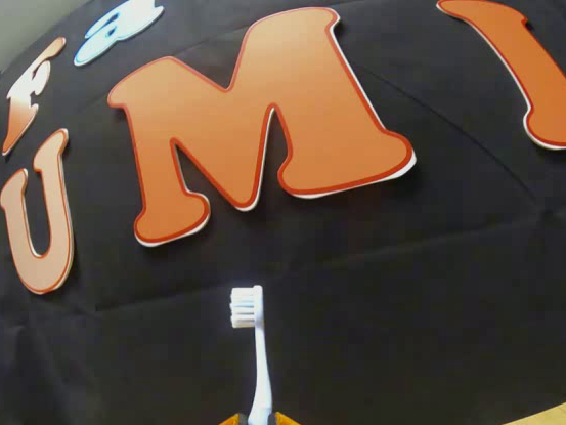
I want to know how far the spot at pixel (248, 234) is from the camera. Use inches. around 15.2 in
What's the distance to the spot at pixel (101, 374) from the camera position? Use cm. around 44.3 cm
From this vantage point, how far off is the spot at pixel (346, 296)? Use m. around 0.347 m
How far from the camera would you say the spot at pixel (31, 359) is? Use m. around 0.460 m
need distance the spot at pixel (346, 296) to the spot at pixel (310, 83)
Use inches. around 11.5 in
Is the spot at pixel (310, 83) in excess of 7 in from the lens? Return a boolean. true
